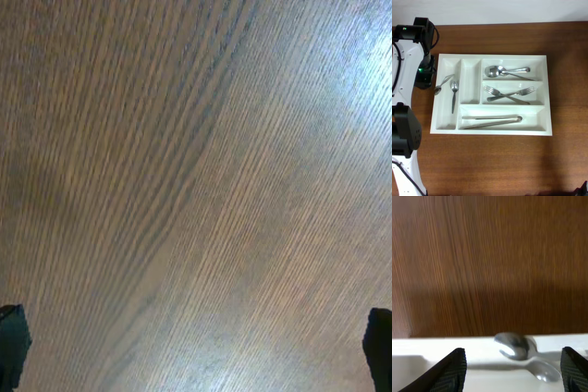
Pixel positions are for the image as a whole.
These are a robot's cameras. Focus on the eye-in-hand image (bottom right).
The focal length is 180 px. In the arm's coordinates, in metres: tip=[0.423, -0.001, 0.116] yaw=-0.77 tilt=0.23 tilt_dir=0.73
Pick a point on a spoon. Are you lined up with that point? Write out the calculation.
Spoon: at (510, 346)
Where the gripper would land: (512, 299)
Offset right in the picture ≈ -0.002 m
Offset up in the picture ≈ -0.034 m
Picture right, in the arm's axes = (cos(yaw), sin(yaw)) = (cos(-0.77), sin(-0.77)) = (0.718, -0.696)
Picture up, in the arm's axes = (-sin(yaw), cos(yaw)) = (0.696, 0.718)
Move = offset right × picture right + offset up × picture up = -0.002 × (0.718, -0.696) + (-0.034) × (0.696, 0.718) = (-0.025, -0.023) m
New position = tip + move = (0.423, -0.001) + (-0.025, -0.023) = (0.398, -0.024) m
Length of the move = √((-0.025)² + (-0.023)²) = 0.034 m
Lined up (within 0.02 m)? 0.034 ≥ 0.02, so no
